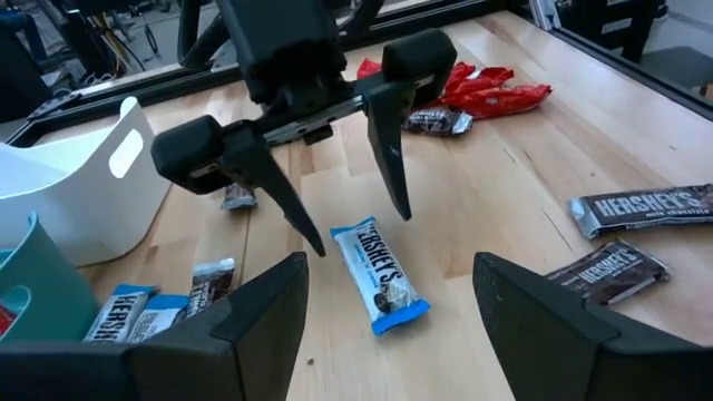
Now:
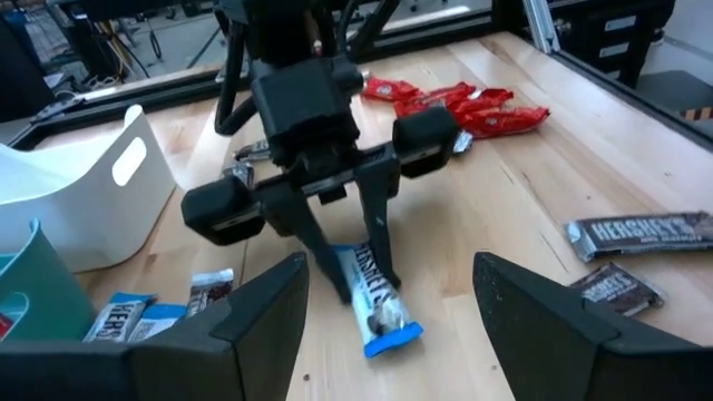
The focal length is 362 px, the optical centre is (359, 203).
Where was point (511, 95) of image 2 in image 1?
[512, 74]
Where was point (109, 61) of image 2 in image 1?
[105, 57]
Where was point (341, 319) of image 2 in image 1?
[344, 303]
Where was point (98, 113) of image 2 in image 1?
[95, 107]
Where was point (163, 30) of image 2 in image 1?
[158, 24]
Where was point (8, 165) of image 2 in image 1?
[7, 162]
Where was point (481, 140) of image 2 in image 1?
[482, 121]
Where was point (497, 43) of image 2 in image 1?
[496, 22]
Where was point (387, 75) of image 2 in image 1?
hidden
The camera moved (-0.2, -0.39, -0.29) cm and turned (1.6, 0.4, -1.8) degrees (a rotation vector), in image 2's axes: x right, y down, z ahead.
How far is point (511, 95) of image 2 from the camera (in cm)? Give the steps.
Same point in image 1: (512, 74)
Lens distortion: small
Corrected for the turn = (512, 74) rotated by (-1.6, -0.4, 1.8) degrees = (511, 90)
Disparity in y = 90 - 95 = -5 px, too small to triangulate
Depth by eye ≈ 36.5 cm
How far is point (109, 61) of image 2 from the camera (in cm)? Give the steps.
Same point in image 1: (105, 57)
Lens distortion: small
Corrected for the turn = (105, 57) rotated by (-1.6, -0.4, 1.8) degrees = (109, 60)
Disparity in y = 60 - 61 = -1 px, too small to triangulate
Depth by eye ≈ 367.0 cm
